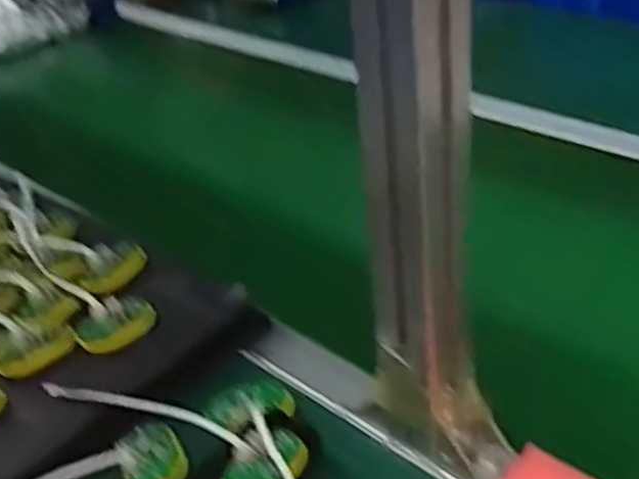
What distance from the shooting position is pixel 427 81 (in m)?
0.370

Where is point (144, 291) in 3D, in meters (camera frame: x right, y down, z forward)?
(-0.137, 0.041, 0.645)

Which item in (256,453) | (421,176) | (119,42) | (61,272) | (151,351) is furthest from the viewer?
(119,42)

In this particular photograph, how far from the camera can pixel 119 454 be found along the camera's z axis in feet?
1.667

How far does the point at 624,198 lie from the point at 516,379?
0.233 meters

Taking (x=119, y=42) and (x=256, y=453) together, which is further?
(x=119, y=42)

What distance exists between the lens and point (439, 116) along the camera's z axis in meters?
0.385

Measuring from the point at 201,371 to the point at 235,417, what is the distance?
3.37 inches

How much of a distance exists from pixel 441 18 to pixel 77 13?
1.048m

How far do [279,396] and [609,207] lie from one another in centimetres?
46.2

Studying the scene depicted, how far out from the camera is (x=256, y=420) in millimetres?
505

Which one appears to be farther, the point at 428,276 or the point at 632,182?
the point at 632,182

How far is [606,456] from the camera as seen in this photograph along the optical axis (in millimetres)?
917

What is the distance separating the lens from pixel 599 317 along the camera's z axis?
88.1 centimetres

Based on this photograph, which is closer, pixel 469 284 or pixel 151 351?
pixel 151 351

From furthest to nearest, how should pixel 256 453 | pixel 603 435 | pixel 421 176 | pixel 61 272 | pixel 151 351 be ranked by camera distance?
pixel 603 435 → pixel 61 272 → pixel 151 351 → pixel 256 453 → pixel 421 176

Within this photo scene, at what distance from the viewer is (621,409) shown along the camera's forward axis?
2.977ft

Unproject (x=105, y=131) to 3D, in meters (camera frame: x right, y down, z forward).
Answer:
(-0.313, -0.159, 1.216)

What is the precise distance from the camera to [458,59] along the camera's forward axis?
14.93 inches

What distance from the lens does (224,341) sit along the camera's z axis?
0.608m

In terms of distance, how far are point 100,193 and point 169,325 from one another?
0.767m

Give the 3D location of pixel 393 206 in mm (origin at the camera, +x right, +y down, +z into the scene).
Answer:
(37, -16, 410)

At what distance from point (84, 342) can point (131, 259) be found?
103 millimetres
